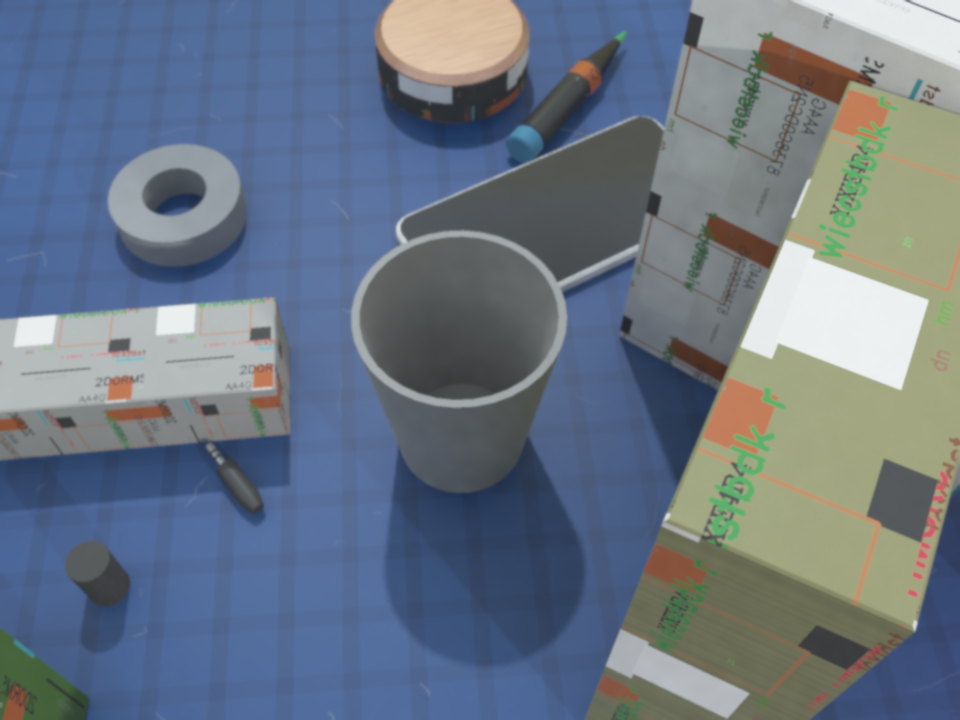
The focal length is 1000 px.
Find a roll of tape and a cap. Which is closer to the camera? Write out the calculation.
Roll of tape: pixel (169, 181), depth ~ 51.9 cm
Cap: pixel (97, 573), depth ~ 38.6 cm
Compare the depths: 38.6 < 51.9
Answer: cap
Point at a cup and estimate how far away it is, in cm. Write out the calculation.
Pixel: (459, 348)
Edges: (424, 236), (518, 458)
Size in pixels = sqrt((518 - 424)**2 + (458 - 236)**2) = 241 px
Actual size ~ 10.2 cm
Distance from the camera = focal length * actual size / size in pixels = 1000 * 10.2 / 241 = 42.3 cm
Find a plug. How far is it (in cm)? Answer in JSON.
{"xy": [237, 482], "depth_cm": 42.8}
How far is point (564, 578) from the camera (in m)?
0.416
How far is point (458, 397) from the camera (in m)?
0.458
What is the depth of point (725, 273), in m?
0.404
